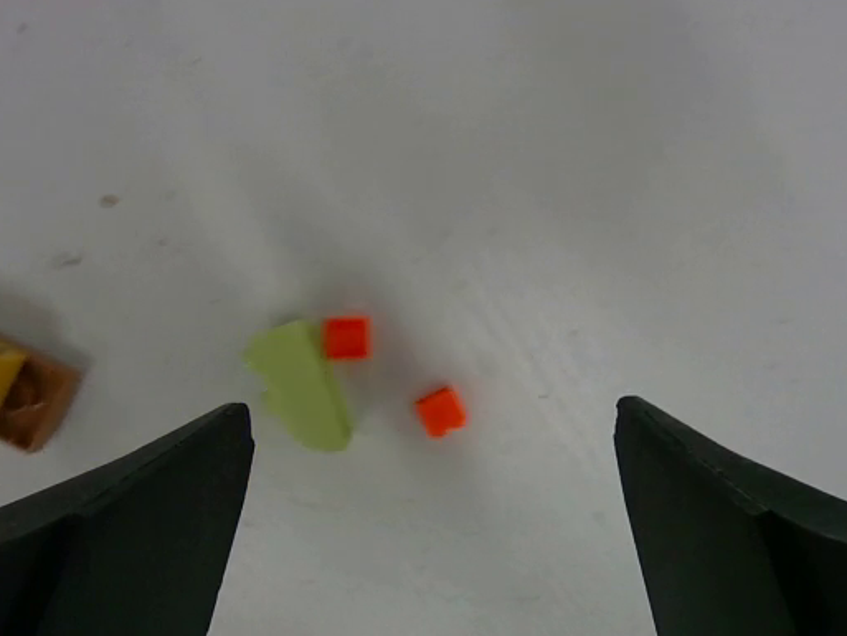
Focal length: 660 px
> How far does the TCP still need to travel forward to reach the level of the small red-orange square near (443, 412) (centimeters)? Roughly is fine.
5
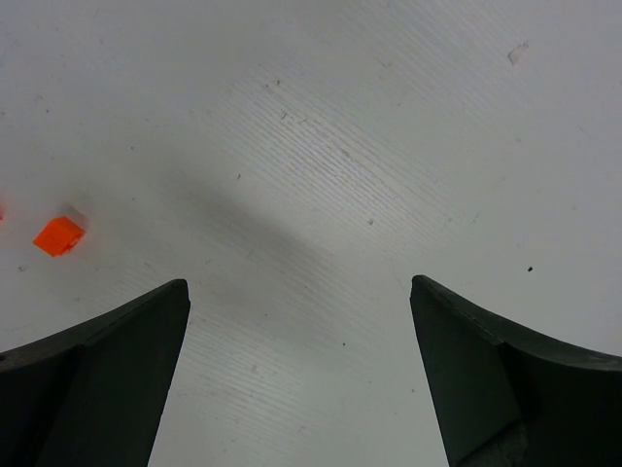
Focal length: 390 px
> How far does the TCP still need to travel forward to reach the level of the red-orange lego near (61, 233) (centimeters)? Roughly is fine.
5
